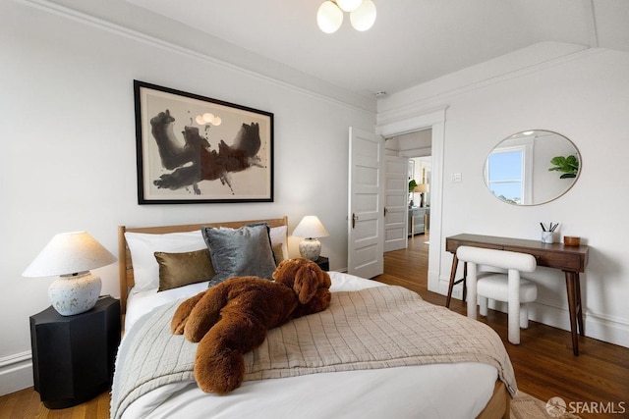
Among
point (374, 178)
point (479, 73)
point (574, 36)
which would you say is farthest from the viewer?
point (374, 178)

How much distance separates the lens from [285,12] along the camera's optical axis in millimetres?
2037

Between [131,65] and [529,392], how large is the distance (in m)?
3.58

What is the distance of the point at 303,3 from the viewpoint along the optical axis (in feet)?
6.36

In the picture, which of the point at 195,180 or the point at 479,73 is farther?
the point at 479,73

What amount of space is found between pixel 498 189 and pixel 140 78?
3.51m

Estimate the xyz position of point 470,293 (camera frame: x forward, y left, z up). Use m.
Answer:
(2.41, -1.44, -0.78)

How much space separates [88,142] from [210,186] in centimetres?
88

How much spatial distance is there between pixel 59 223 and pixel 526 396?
3.21 metres

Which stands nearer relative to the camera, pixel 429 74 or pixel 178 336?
pixel 178 336

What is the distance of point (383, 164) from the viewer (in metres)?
3.94

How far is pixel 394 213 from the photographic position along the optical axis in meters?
5.98

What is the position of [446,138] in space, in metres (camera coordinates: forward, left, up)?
(3.17, -1.61, 0.86)

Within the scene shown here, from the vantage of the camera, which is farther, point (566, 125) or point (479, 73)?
point (479, 73)

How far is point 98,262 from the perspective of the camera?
1537 millimetres

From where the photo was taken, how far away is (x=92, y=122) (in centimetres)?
184

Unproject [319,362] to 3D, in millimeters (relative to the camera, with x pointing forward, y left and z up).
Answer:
(942, -20, -555)

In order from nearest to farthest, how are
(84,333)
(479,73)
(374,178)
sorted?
(84,333)
(479,73)
(374,178)

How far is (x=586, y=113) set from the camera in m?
2.29

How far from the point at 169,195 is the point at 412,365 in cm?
209

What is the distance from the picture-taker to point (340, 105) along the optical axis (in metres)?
3.44

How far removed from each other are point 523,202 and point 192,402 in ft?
10.4

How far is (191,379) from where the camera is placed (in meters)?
0.86
